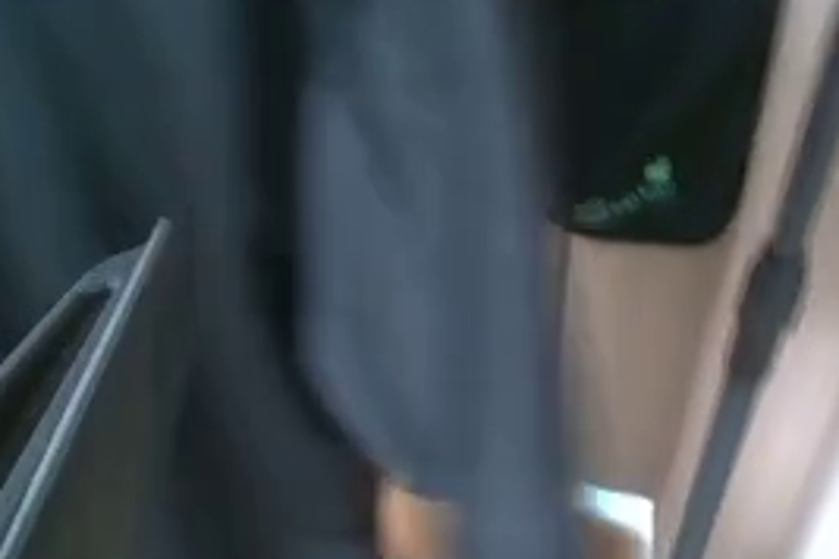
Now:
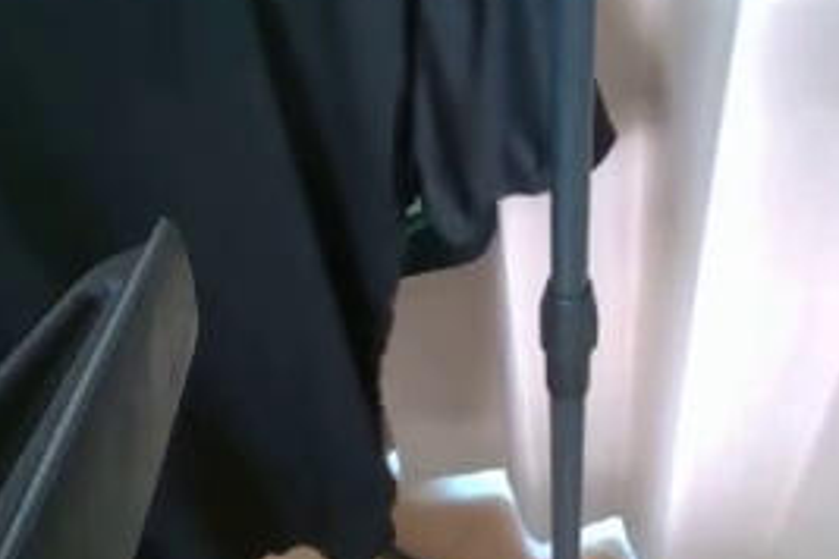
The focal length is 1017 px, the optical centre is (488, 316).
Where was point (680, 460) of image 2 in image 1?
[835, 540]
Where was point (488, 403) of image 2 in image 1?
[669, 424]
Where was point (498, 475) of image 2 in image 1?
[646, 507]
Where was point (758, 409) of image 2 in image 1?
out of view
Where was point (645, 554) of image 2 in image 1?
out of view
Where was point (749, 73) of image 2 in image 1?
out of view
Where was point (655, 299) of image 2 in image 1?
out of view
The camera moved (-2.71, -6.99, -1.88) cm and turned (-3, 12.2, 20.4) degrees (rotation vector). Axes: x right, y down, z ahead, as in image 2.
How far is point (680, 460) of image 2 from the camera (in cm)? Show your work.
In image 1: (835, 540)
Lens distortion: small
With the camera's turn undone = (835, 540) rotated by (3, -12.2, -20.4) degrees = (652, 386)
Shift in y = 386 - 460 = -74 px
Pixels from centre = 386 - 316 = 70 px
Depth = (focal length * move down - pixels from centre * move ahead) / shift = (1017 * (-6.99) - 70 * (-1.88)) / (-74) = (-7108.83 - (-131.6)) / (-74) = -6977.23 / (-74) = 94.3 cm
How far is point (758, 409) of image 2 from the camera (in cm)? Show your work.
In image 1: out of view, so can't triangulate
Depth ~ 89.1 cm
